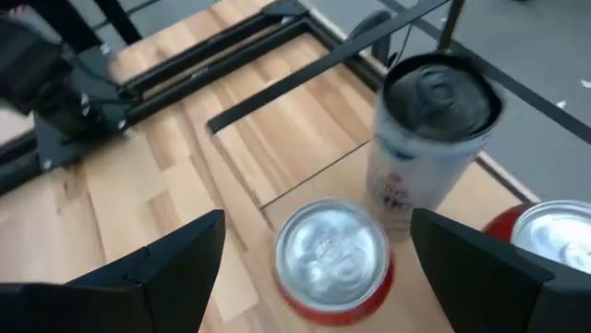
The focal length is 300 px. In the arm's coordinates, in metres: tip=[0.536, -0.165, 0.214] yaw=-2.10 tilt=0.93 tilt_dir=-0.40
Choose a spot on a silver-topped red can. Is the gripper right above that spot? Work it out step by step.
Silver-topped red can: at (334, 261)
Spot straight below the gripper: (330, 254)
Error right in the image ≈ 0.002 m
Error up in the image ≈ -0.003 m
Image right, in the arm's axes = (cos(yaw), sin(yaw)) = (cos(-2.10), sin(-2.10)) = (-0.505, -0.863)
Image up, in the arm's axes = (-sin(yaw), cos(yaw)) = (0.863, -0.505)
Move = error right × image right + error up × image up = 0.002 × (-0.505, -0.863) + (-0.003) × (0.863, -0.505) = (-0.004, 0.000) m
Goal = tip + move = (0.536, -0.165) + (-0.004, 0.000) = (0.532, -0.165) m
Length of the move = √((-0.004)² + 0.000²) = 0.004 m
Lined up (within 0.02 m)? 0.004 < 0.02, so yes
